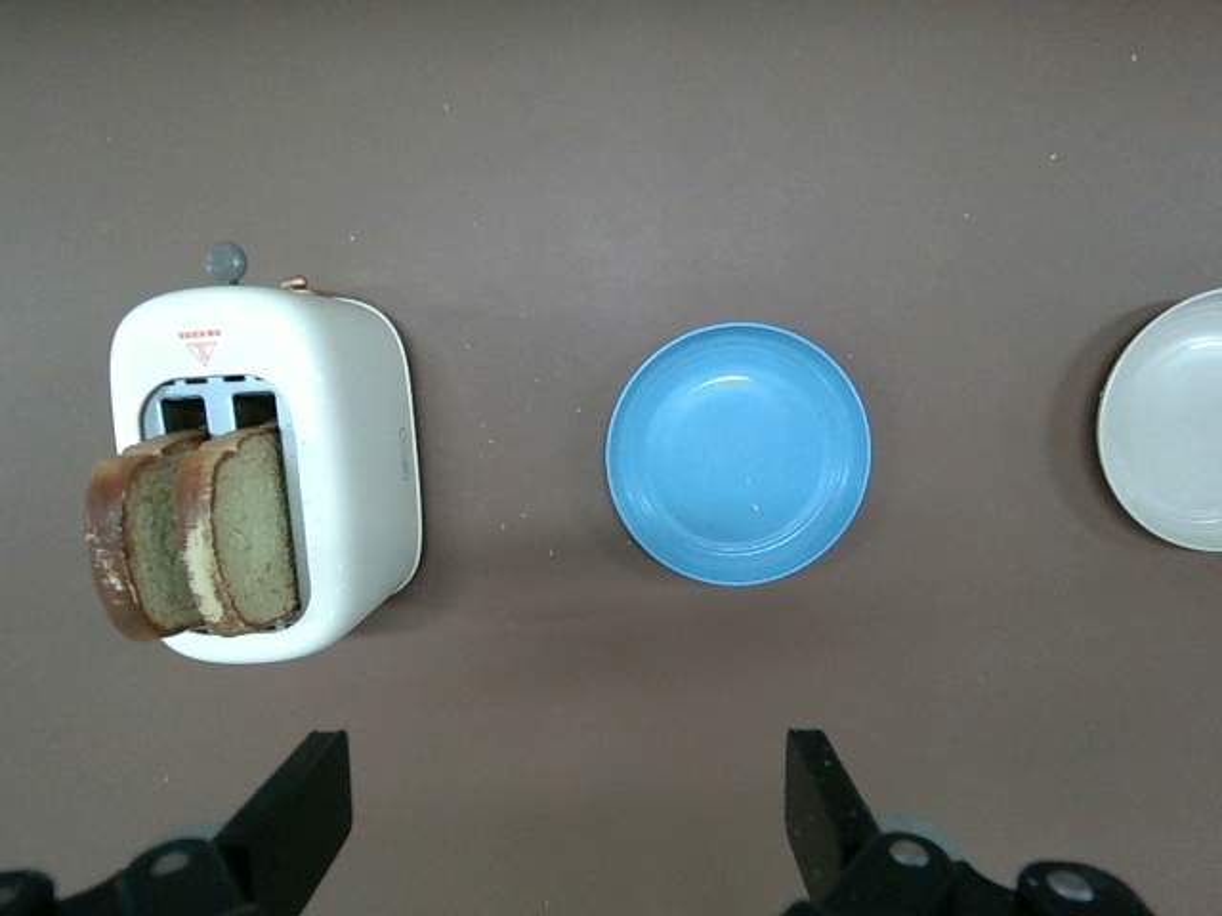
estimated width of the blue plate: 199 mm
sensor-to-white toaster distance: 439 mm
depth at the blue plate: 571 mm
